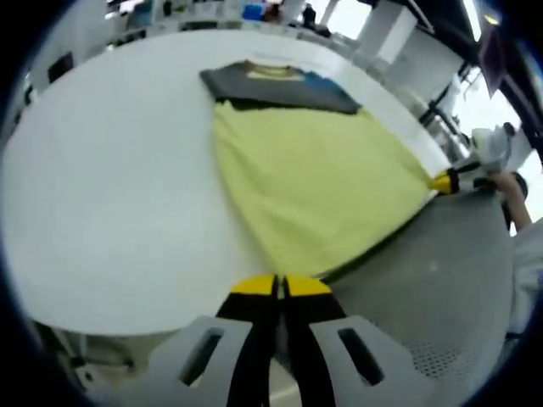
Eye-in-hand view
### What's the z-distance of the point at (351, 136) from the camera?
285 mm.

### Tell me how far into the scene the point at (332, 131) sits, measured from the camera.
276 mm.

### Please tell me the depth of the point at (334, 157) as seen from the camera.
239 mm.

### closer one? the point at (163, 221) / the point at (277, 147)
The point at (163, 221).

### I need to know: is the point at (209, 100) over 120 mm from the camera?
Yes.

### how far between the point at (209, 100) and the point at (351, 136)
246 mm.

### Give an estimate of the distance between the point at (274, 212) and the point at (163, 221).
103 mm.

